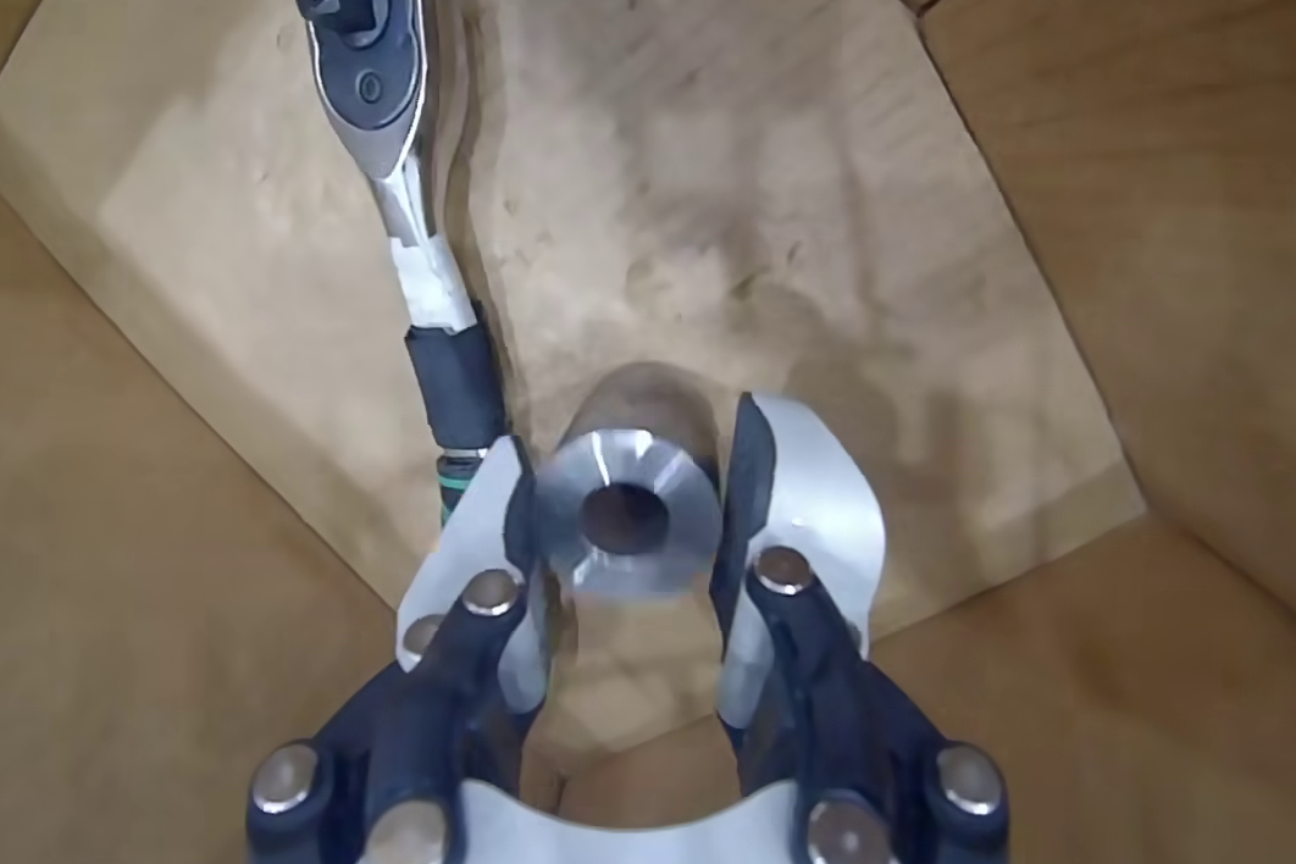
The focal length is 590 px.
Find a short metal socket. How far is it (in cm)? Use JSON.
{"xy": [625, 515], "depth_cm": 11.3}
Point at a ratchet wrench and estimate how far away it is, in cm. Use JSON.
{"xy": [366, 77], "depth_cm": 11.7}
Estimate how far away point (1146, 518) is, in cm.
16.0
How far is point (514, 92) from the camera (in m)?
0.136
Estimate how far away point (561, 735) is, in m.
0.216
